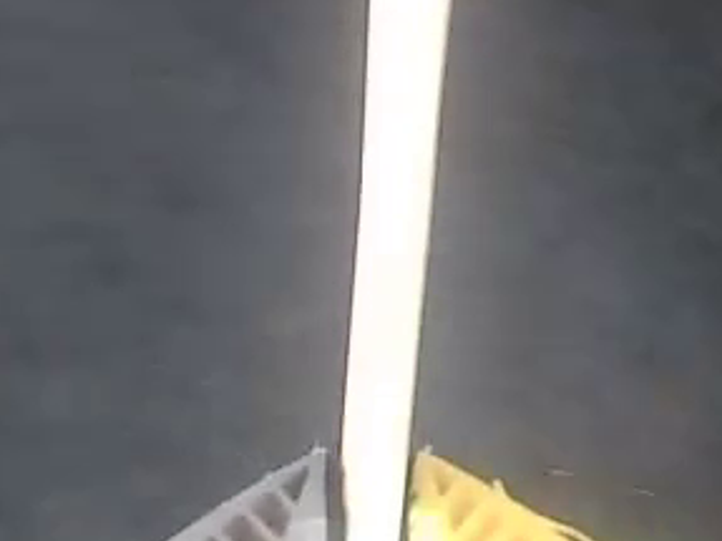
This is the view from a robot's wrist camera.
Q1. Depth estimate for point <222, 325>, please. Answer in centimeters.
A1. 22.6 cm

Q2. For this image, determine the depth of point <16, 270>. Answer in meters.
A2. 0.230 m

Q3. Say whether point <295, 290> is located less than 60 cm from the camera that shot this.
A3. yes

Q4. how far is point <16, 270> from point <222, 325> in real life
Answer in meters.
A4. 0.041 m

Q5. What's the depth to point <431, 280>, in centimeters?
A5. 21.5 cm

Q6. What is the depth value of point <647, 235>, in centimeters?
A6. 20.5 cm

